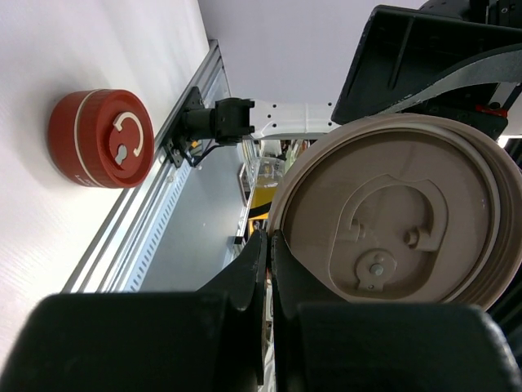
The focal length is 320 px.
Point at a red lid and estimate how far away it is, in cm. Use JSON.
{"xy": [100, 136], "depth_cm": 33.8}
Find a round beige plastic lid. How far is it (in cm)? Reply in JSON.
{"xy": [395, 208], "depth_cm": 14.9}
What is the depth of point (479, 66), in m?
0.163
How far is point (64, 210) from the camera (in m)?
0.365
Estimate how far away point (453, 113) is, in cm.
20.9
